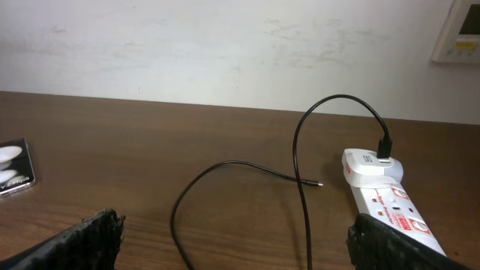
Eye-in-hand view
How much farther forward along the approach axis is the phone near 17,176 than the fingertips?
9.2in
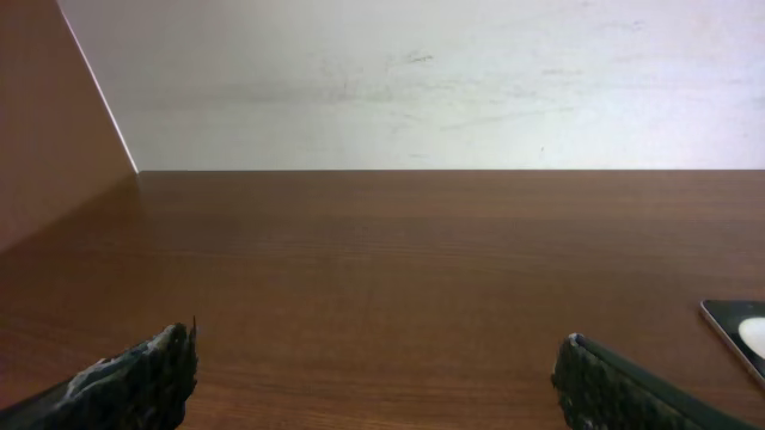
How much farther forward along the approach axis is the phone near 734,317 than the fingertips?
6.9in
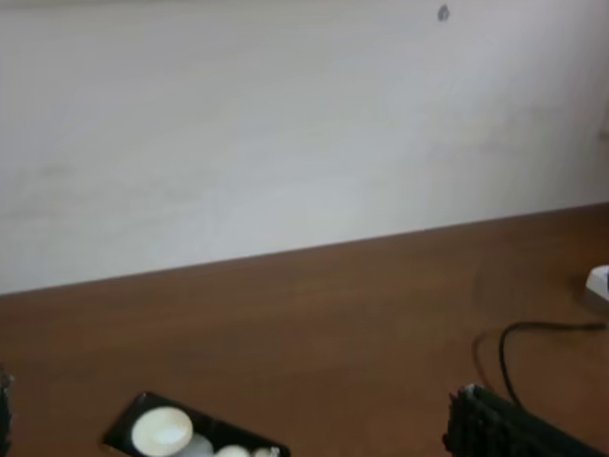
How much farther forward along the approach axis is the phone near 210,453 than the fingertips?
8.8in
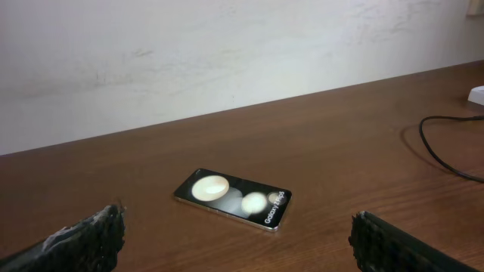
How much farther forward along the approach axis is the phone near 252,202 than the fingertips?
7.5in
